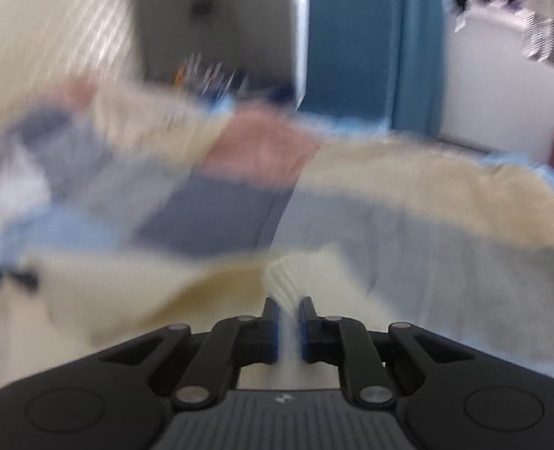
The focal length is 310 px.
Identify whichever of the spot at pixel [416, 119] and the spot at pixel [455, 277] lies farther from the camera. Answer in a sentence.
Of the spot at pixel [416, 119] and the spot at pixel [455, 277], the camera is farther from the spot at pixel [416, 119].

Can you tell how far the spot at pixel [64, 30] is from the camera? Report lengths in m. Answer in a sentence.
The picture puts the spot at pixel [64, 30] at a depth of 0.623 m.

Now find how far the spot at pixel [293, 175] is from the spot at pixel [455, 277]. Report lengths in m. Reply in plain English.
Straight-line distance, the spot at pixel [455, 277] to the spot at pixel [293, 175]: 0.245 m.

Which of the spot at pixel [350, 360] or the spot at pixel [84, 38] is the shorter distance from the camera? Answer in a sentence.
The nearer to the camera, of the spot at pixel [350, 360] and the spot at pixel [84, 38], is the spot at pixel [350, 360].

